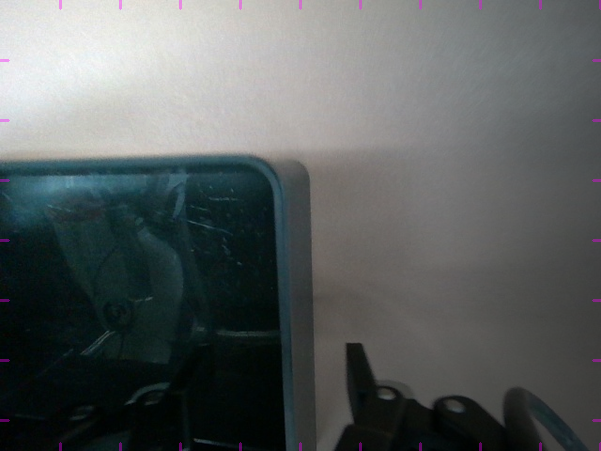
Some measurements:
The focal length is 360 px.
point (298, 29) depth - 194 millimetres.
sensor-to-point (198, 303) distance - 234 millimetres.
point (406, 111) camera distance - 194 millimetres.
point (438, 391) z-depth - 231 millimetres.
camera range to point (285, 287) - 123 millimetres.
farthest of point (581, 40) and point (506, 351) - Point (506, 351).
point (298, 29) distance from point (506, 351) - 221 millimetres.
